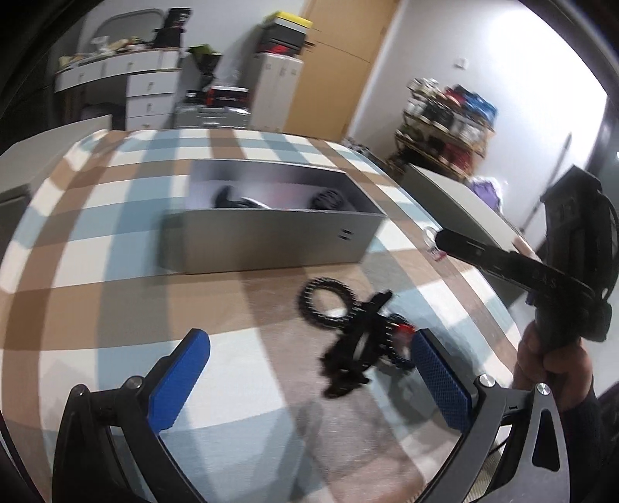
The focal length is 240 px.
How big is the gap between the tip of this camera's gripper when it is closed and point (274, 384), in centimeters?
5.3

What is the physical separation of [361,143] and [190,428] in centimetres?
262.0

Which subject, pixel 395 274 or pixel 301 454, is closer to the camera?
pixel 301 454

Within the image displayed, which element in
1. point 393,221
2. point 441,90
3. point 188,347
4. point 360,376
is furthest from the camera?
point 441,90

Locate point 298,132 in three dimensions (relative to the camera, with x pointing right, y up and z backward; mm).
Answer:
(-120, 1322, -2118)

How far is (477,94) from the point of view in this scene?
96.5 centimetres

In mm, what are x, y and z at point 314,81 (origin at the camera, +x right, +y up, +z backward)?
(39, 1707, -1748)

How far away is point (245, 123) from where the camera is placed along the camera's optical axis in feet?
4.039

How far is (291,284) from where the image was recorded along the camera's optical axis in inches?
8.34

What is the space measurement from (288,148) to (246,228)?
381mm

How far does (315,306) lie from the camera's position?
20.2cm

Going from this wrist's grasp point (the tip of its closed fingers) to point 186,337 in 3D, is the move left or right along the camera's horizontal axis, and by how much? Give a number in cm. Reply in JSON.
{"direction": "left", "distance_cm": 5.6}

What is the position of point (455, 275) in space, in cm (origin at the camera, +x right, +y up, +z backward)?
(22.0, -1.6, -31.4)

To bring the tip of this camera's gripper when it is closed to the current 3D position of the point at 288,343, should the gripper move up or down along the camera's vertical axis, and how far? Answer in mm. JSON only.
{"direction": "down", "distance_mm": 24}

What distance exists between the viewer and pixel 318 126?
2.147 metres

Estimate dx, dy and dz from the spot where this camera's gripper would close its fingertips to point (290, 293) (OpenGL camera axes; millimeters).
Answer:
(-16, 10, -74)

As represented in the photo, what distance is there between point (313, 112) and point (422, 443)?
8.171ft

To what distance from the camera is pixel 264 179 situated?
0.248 m

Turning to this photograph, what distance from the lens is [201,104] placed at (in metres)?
1.085

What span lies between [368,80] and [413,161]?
1186mm

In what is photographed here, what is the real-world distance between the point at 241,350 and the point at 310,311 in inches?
2.47

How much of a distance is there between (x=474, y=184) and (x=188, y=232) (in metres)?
1.559

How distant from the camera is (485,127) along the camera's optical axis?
981mm

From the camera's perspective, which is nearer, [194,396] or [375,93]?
[194,396]

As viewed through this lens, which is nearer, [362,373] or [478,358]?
[362,373]

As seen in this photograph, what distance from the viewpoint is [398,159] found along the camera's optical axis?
1.625 meters

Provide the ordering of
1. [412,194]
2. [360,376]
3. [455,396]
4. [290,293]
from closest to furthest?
[455,396] → [360,376] → [290,293] → [412,194]
